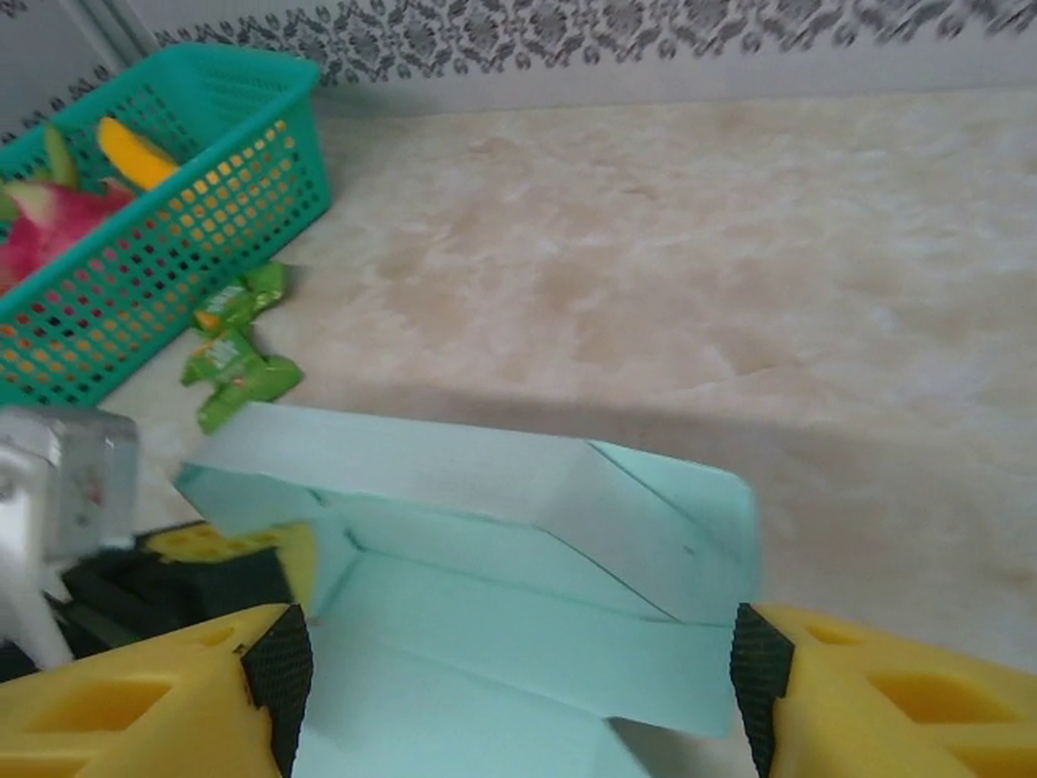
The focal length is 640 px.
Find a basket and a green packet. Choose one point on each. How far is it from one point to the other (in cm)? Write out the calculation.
Basket: pixel (229, 109), depth ≈ 58.4 cm
Green packet: pixel (229, 308), depth ≈ 45.6 cm
Offset across the image ≈ 21.1 cm
Depth offset = 58.4 - 45.6 = 12.8 cm
Total distance = √(offset across the image² + depth offset²) = √(21.1² + 12.8²) = 24.7 cm
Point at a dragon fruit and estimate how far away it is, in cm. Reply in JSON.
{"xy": [59, 214], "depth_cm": 43.5}
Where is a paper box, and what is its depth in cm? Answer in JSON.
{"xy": [520, 590], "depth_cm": 28.2}
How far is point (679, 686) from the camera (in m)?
0.240
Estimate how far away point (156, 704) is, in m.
0.065
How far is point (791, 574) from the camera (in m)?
0.263
